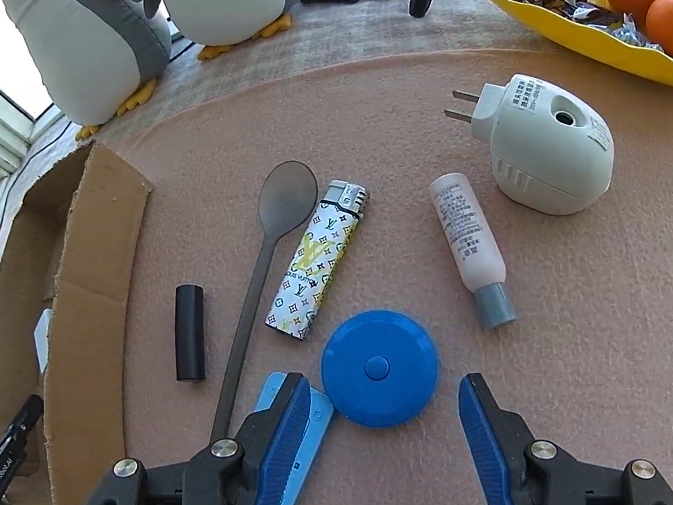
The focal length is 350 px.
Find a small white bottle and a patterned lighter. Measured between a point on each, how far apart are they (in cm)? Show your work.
Small white bottle: at (481, 266), depth ≈ 14.0 cm
Patterned lighter: at (297, 302), depth ≈ 15.9 cm
Gap across the image ≈ 8.1 cm
Depth gap = 15.9 - 14.0 = 1.9 cm
Distance = √(gap across the image² + depth gap²) = √(8.1² + 1.9²) = 8.3 cm
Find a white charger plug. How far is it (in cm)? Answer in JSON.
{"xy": [550, 145], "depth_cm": 12.2}
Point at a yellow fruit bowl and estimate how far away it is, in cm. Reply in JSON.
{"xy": [610, 50], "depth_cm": 13.8}
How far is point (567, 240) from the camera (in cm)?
15.4
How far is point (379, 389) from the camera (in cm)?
13.8
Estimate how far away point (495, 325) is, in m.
0.137
